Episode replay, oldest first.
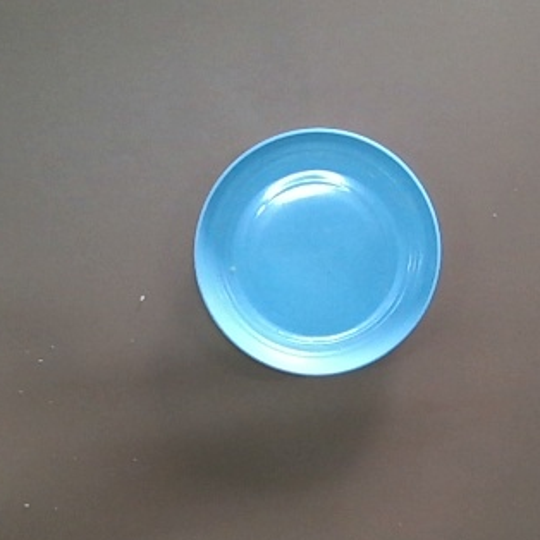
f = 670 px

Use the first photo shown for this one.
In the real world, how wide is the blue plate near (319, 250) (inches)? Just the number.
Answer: 7.8
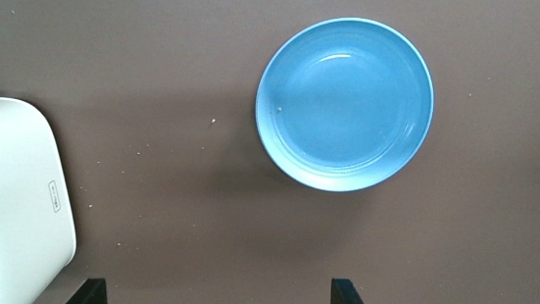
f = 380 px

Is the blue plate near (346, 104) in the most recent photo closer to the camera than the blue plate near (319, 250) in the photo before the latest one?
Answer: Yep
